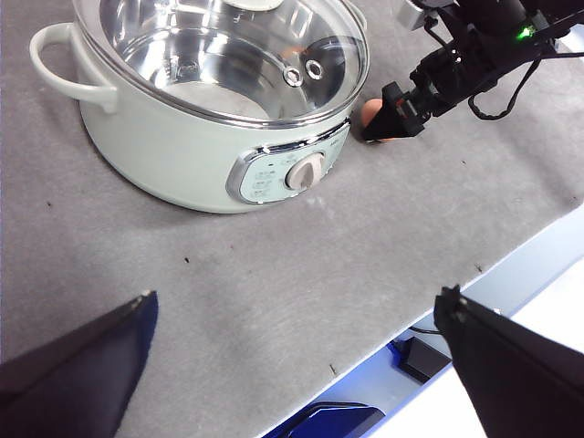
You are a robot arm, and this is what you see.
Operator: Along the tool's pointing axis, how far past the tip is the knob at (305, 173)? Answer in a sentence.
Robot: Counting only the direction the gripper points, the knob at (305, 173) is ahead of the jaw tips by 22.5 cm.
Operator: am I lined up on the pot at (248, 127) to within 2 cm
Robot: no
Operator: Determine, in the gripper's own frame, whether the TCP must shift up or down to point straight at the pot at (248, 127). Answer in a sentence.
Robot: To aim directly at the pot at (248, 127), the end effector must shift, in its own frame, up.
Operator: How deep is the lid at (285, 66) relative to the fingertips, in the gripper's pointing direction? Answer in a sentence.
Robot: Along the tool axis, the lid at (285, 66) sits beyond the tool tip by 35.3 cm.
